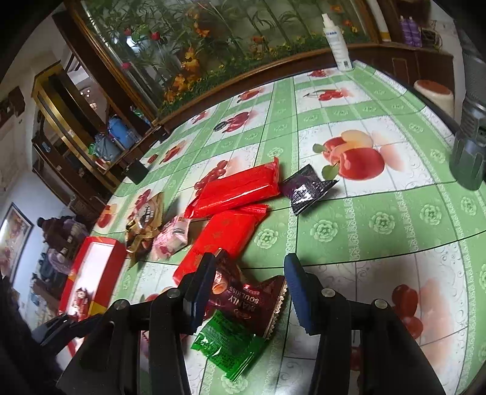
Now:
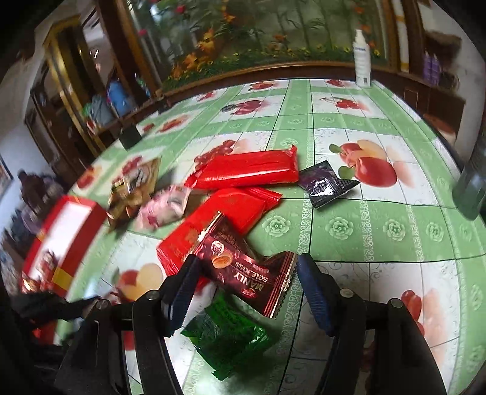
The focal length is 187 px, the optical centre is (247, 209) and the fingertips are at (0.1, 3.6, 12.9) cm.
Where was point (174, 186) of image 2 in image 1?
[177, 217]
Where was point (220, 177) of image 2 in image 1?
[212, 204]
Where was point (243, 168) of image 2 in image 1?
[230, 191]
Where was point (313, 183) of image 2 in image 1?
[293, 192]
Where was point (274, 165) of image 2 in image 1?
[257, 183]
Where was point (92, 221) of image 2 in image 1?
[115, 257]
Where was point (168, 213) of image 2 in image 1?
[175, 242]
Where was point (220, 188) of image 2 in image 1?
[216, 212]
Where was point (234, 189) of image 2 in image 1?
[228, 210]
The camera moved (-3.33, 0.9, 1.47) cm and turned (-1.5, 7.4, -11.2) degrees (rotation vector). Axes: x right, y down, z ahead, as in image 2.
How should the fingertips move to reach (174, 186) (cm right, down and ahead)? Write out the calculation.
Same point in image 1: (177, 217)
Lens distortion: small
With the camera's turn undone = (177, 217) rotated by (1.5, -7.4, 11.2) degrees = (148, 195)
Parallax in x = 148 − 174 = -26 px
Pixels from centre = 148 − 247 = -99 px
Depth = (focal length × move right − pixels from centre × move ahead) ÷ parallax = (187 × (-3.33) − (-99) × 1.47) ÷ (-26) = (-622.71 − (-145.53)) ÷ (-26) = -477.18 ÷ (-26) = 18.4 cm
Right of the camera ≈ -7.6 cm
Down from the camera ≈ -2.3 cm
From the fingertips = (right, down, depth) − fingertips = (-7.6, -2.3, 18.4) − (0.1, 3.6, 12.9) = (-7.7, -5.9, 5.5) cm
Would the fingertips close on that exact spot? no
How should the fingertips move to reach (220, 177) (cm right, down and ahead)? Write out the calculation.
Same point in image 1: (212, 204)
Lens distortion: small
With the camera's turn undone = (212, 204) rotated by (1.5, -7.4, 11.2) degrees = (189, 190)
Parallax in x = 189 − 220 = -31 px
Pixels from centre = 189 − 247 = -58 px
Depth = (focal length × move right − pixels from centre × move ahead) ÷ parallax = (187 × (-3.33) − (-58) × 1.47) ÷ (-31) = (-622.71 − (-85.26)) ÷ (-31) = -537.45 ÷ (-31) = 17.3 cm
Right of the camera = (x − centre x) × depth ÷ focal length = (220 − 247) × 17.3 ÷ 187 = -2.5 cm
Down from the camera = (y − centre y) × depth ÷ focal length = (177 − 209) × 17.3 ÷ 187 = -3.0 cm
From the fingertips = (right, down, depth) − fingertips = (-2.5, -3.0, 17.3) − (0.1, 3.6, 12.9) = (-2.6, -6.6, 4.4) cm
Would the fingertips close on that exact spot? no
